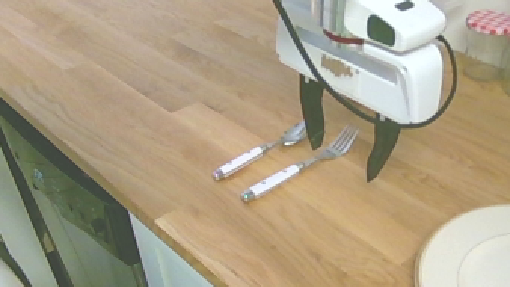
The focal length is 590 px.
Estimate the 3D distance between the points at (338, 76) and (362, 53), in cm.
4.3
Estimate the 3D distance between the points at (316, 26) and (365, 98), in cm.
8.9
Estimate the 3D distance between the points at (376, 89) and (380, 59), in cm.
3.1
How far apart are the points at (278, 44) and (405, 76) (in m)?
0.176
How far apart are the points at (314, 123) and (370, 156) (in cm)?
8.4
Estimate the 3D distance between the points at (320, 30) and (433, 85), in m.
0.131
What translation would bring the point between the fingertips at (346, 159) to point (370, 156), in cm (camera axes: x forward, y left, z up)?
-4.8, -2.5, 0.0
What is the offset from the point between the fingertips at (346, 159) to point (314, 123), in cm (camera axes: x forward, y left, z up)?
-0.7, 3.6, 4.1
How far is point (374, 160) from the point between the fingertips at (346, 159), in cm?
5.8
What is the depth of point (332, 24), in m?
0.547
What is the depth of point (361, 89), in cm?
59.3
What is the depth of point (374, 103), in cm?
58.9
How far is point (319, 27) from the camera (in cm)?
59.6
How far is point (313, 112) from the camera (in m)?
0.673
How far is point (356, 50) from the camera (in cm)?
57.7
